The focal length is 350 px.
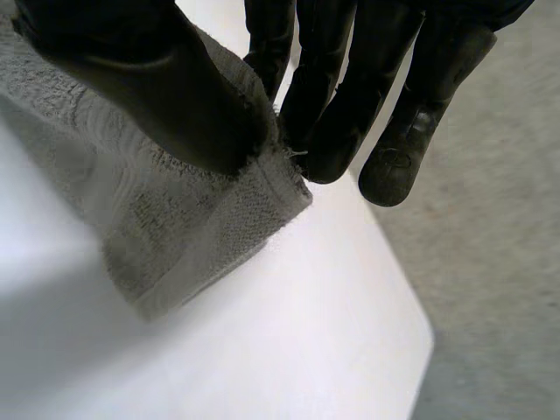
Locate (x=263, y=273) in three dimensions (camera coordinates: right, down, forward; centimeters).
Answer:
(-1.5, 7.6, 39.6)

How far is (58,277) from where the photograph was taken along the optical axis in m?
0.248

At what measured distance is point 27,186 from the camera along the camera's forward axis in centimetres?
26.4

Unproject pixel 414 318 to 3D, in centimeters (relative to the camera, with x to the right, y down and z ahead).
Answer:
(26.2, 21.2, 65.4)

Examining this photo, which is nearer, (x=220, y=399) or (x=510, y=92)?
(x=220, y=399)

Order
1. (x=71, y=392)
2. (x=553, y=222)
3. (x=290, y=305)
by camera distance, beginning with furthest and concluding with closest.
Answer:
1. (x=553, y=222)
2. (x=290, y=305)
3. (x=71, y=392)

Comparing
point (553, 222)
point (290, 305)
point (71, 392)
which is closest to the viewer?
point (71, 392)

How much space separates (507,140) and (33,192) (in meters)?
0.652

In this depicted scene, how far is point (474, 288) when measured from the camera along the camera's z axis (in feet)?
2.099

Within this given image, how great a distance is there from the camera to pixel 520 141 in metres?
0.557

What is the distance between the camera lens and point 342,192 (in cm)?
65.7

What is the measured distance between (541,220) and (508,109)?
18.9 centimetres

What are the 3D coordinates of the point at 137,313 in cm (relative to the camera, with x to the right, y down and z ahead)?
(-11.1, 8.5, 27.4)

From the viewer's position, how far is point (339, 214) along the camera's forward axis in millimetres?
608

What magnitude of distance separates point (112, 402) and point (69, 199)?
154mm

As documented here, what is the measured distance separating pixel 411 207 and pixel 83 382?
605mm

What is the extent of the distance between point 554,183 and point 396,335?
0.351 metres

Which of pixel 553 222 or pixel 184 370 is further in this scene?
pixel 553 222

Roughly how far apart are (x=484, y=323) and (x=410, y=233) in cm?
21.2

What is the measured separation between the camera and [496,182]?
1.922 feet

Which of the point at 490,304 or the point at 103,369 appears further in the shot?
the point at 490,304

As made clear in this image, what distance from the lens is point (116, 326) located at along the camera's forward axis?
26.0 centimetres

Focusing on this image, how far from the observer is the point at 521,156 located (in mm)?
560
